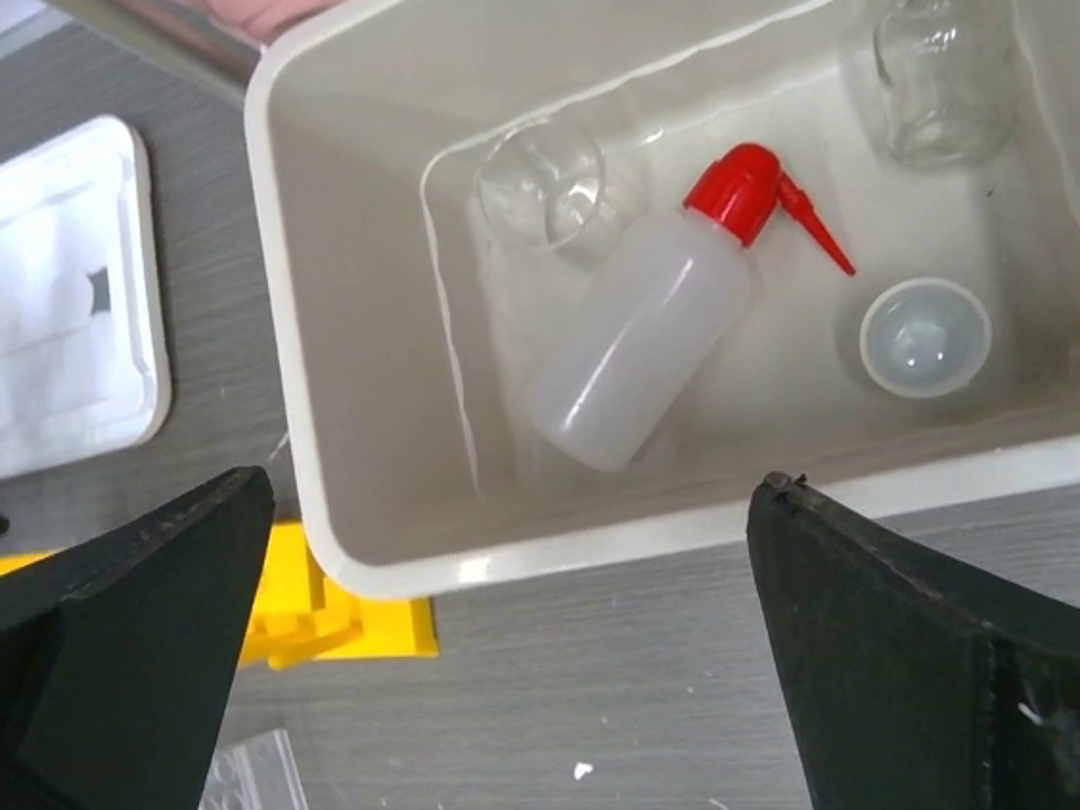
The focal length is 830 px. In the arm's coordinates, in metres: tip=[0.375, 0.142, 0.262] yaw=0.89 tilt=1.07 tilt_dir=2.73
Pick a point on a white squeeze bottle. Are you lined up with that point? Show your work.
White squeeze bottle: at (673, 290)
Where the gripper would land if it went straight down: (672, 493)
Gap right in the picture ≈ -0.016 m
Gap up in the picture ≈ 0.083 m
Picture right, in the arm's axes = (cos(yaw), sin(yaw)) = (cos(0.89), sin(0.89)) = (0.629, 0.777)
Picture up, in the arm's axes = (-sin(yaw), cos(yaw)) = (-0.777, 0.629)
Move = gap right · picture right + gap up · picture up = -0.016 · (0.629, 0.777) + 0.083 · (-0.777, 0.629) = (-0.075, 0.040) m
New position = tip + move = (0.375, 0.142) + (-0.075, 0.040) = (0.300, 0.182) m
Distance to move = √((-0.075)² + 0.040²) = 0.085 m
Lined up (within 0.02 m)? 0.085 ≥ 0.02, so no
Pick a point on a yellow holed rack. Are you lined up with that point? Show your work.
Yellow holed rack: at (357, 621)
Where the gripper would land if it went straight down: (672, 493)
Gap right in the picture ≈ -0.198 m
Gap up in the picture ≈ -0.065 m
Picture right, in the arm's axes = (cos(yaw), sin(yaw)) = (cos(0.89), sin(0.89)) = (0.629, 0.777)
Picture up, in the arm's axes = (-sin(yaw), cos(yaw)) = (-0.777, 0.629)
Move = gap right · picture right + gap up · picture up = -0.198 · (0.629, 0.777) + (-0.065) · (-0.777, 0.629) = (-0.074, -0.195) m
New position = tip + move = (0.375, 0.142) + (-0.074, -0.195) = (0.301, -0.053) m
Distance to move = √((-0.074)² + (-0.195)²) = 0.209 m
Lined up (within 0.02 m)? 0.209 ≥ 0.02, so no
